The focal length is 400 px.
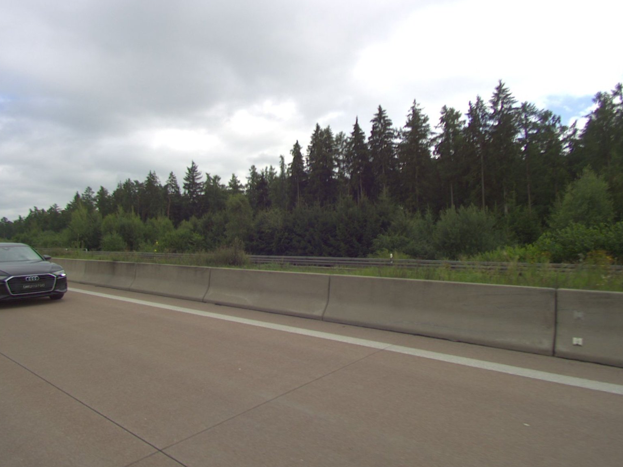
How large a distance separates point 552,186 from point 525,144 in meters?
13.7

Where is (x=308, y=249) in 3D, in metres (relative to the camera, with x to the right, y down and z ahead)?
(-0.46, 1.93, 49.99)

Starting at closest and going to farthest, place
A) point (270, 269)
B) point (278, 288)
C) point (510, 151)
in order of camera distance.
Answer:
point (278, 288), point (270, 269), point (510, 151)

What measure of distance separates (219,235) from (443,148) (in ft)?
144

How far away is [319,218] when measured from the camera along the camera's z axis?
172 feet

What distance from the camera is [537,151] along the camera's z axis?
67747 mm

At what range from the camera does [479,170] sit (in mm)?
74919

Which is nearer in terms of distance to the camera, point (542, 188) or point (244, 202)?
point (244, 202)

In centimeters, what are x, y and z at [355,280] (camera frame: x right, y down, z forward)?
(76, 80, 715)

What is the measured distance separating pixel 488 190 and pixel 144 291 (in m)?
73.0

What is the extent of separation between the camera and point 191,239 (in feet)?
216

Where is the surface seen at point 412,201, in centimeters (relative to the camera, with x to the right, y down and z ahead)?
(1850, -576, 7601)

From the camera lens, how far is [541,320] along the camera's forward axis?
17.9 ft

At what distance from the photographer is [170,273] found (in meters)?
10.5

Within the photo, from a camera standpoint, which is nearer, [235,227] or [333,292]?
[333,292]

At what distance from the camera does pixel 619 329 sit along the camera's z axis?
4978mm

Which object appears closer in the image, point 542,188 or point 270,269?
point 270,269

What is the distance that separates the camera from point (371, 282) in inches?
275

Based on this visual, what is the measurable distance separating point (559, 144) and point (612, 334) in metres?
86.0

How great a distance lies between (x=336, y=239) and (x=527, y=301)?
1695 inches

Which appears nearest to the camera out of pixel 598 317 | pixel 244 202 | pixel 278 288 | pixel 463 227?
pixel 598 317

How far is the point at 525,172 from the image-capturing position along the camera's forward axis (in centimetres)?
7188

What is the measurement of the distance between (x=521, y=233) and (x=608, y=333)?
54.8 meters
